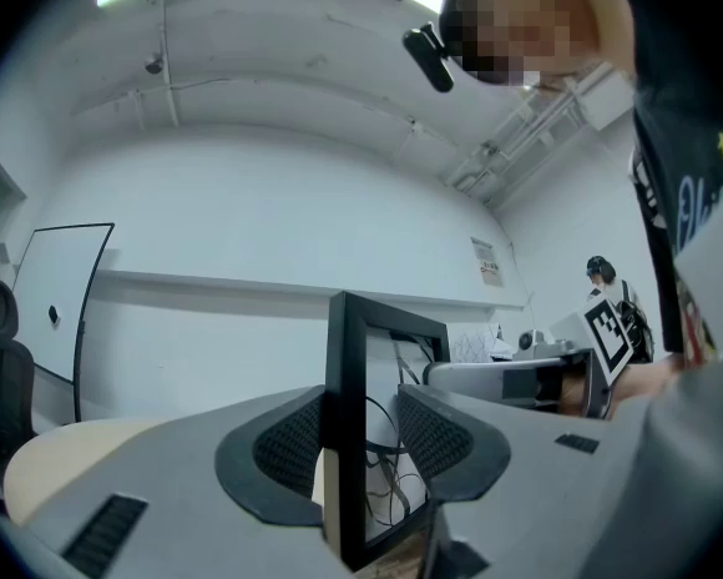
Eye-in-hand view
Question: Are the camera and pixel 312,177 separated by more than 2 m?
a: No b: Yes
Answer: a

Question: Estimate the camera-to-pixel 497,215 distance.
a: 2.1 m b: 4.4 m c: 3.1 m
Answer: a

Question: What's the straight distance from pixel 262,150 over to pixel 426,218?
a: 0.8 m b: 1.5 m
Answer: b

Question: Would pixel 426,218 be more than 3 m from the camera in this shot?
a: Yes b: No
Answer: b

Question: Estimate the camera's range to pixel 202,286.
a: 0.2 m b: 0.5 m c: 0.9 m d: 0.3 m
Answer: c

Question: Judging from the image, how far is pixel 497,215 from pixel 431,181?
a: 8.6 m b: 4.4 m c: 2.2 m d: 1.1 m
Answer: d

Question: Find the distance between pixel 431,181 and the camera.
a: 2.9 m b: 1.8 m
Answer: b

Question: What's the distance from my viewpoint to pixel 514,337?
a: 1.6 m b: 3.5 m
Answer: a

